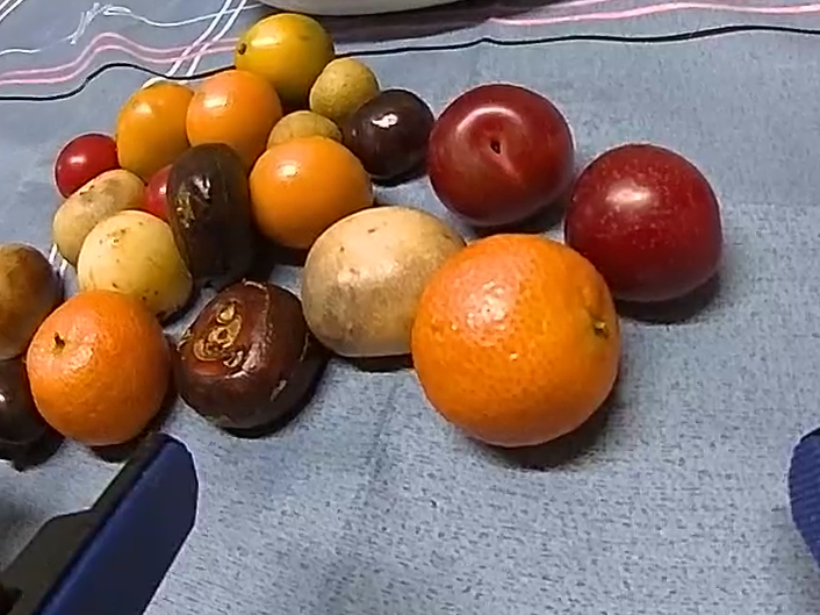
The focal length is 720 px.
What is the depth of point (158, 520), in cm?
9.2
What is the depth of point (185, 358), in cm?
17.5
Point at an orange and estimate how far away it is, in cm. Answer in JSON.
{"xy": [515, 343], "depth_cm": 13.5}
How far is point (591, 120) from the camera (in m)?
0.235
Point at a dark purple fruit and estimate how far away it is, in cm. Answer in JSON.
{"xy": [250, 358], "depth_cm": 17.0}
